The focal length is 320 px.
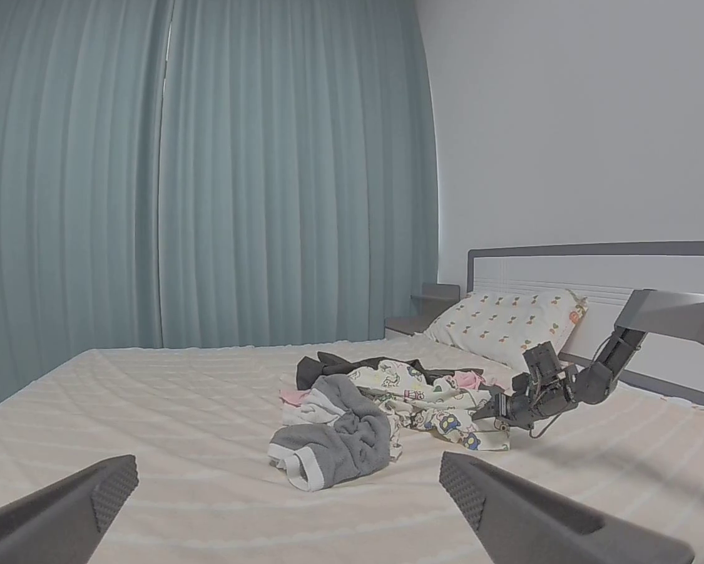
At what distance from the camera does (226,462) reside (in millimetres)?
505

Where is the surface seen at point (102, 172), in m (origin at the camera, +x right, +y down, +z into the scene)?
(-1.217, -0.579, 1.275)

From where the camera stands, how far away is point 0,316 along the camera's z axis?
1.05 m

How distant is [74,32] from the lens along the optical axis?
1126 millimetres

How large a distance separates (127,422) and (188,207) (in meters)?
1.18

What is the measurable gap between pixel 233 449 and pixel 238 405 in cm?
21.5

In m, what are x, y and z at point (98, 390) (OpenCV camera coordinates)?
(-0.725, 0.315, 0.725)

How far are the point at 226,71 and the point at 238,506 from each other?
1.94m

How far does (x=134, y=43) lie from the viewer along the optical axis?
4.223 feet

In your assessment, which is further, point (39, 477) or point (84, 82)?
point (84, 82)

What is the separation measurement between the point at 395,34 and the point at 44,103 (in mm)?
2214

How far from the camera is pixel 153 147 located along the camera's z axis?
1.38 m

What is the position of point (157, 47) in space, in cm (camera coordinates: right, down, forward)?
(-100.0, -132.3, 134.5)

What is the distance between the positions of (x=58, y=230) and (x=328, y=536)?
1.76 metres

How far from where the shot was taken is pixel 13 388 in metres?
1.08

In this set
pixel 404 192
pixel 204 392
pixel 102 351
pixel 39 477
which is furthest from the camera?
pixel 404 192

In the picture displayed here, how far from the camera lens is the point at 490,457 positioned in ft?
1.84

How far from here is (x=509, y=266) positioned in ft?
4.97

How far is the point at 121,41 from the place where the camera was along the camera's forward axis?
1.25m

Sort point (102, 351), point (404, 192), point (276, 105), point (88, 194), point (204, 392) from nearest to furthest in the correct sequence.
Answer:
point (204, 392) → point (102, 351) → point (88, 194) → point (276, 105) → point (404, 192)

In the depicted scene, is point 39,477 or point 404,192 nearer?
point 39,477

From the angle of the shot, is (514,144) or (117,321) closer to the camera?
(117,321)

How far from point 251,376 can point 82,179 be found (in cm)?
133.5
